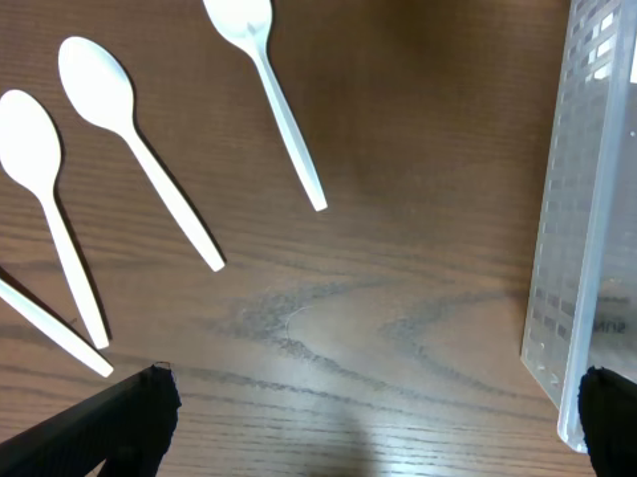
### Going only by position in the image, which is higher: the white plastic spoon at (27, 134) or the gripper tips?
The white plastic spoon at (27, 134)

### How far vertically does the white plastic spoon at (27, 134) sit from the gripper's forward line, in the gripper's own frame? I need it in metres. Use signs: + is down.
-0.014

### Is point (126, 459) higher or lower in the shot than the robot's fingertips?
Lower

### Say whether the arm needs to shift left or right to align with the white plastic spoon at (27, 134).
left

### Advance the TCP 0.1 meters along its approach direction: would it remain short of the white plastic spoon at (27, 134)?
Yes

